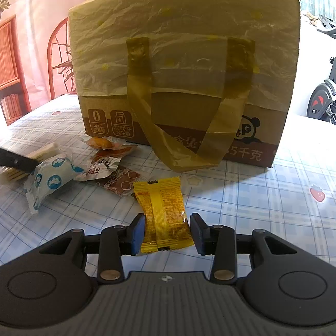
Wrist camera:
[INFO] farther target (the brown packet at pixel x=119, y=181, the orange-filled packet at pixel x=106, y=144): orange-filled packet
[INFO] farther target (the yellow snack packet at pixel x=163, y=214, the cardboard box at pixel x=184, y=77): cardboard box
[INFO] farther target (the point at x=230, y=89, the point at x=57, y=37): point at x=57, y=37
